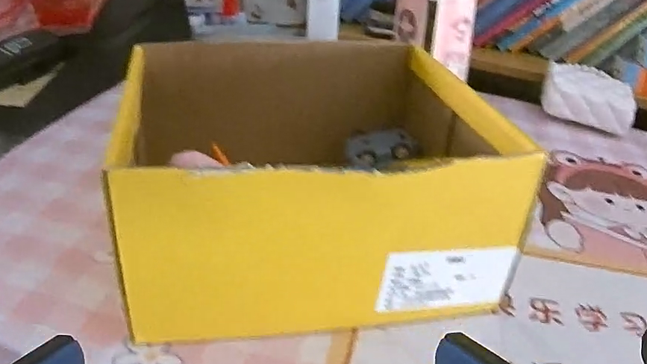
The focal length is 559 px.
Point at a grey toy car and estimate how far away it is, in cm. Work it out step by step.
Pixel: (381, 146)
Edges: (345, 156), (416, 142)
Span in pixels = √((416 - 345)² + (156 - 142)²) = 72 px
Physical span ≈ 6.0 cm
Distance = focal length × physical span / span in pixels = 559 × 6.0 / 72 = 46.6 cm
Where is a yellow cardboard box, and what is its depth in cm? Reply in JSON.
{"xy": [320, 243], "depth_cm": 28.9}
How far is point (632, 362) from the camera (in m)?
0.297
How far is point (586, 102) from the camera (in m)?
0.594
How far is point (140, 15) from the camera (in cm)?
77.8
